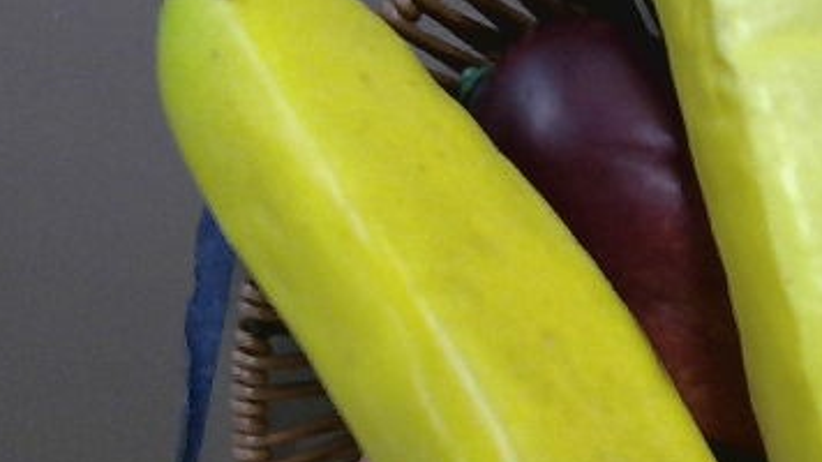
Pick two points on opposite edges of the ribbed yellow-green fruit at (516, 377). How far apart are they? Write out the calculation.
Physical span ≈ 3.8 cm
Opposite edges: (370, 452), (632, 319)
Apparent span = √((632 − 370)² + (452 − 319)²) = 294 px
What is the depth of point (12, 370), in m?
0.262
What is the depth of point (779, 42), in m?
0.143
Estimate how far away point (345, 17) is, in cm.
14.8
